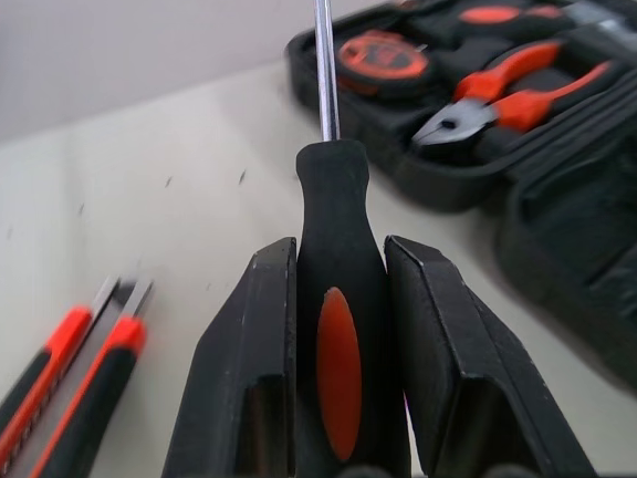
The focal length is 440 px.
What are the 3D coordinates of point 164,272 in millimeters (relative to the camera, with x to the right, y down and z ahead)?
(-62, 14, 174)

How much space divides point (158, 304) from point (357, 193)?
0.10 m

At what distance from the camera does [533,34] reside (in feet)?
0.90

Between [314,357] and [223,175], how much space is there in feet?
0.48

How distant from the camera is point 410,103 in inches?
8.76

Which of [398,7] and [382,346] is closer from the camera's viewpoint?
[382,346]

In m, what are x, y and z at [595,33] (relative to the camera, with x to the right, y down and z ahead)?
(0.175, -0.130, 0.276)

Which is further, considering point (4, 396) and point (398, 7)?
point (398, 7)

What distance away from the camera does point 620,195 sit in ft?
0.65

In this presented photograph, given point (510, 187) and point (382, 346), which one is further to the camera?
point (510, 187)

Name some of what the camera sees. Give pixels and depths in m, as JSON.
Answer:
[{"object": "black-and-orange screwdriver", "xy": [334, 295], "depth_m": 0.085}, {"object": "long orange-and-black utility knife", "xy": [63, 390], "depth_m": 0.139}]

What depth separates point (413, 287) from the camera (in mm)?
78

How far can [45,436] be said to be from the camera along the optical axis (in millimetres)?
130

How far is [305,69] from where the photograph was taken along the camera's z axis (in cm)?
21.8

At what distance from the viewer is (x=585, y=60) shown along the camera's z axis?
0.826 ft

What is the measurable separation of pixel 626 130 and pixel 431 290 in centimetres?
20.5

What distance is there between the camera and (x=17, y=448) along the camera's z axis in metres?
0.13

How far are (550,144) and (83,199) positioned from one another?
215 millimetres
